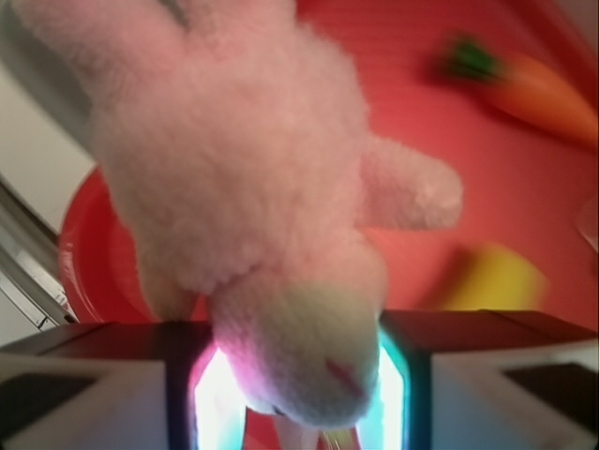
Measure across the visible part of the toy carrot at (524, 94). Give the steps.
True size ≈ 2.7 cm
Edges: (514, 115), (540, 63)
Apparent size = sqrt((540 - 514)^2 + (115 - 63)^2) = 58 px
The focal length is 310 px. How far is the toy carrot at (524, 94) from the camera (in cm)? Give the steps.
Depth = focal length * true size / apparent size = 310 * 2.7 / 58 = 14.4 cm
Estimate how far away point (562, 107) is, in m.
0.142
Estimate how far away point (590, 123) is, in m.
0.147
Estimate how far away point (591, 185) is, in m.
0.165
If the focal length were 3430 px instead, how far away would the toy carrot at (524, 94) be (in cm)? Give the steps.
Depth = focal length * true size / apparent size = 3430 * 2.7 / 58 = 159.7 cm
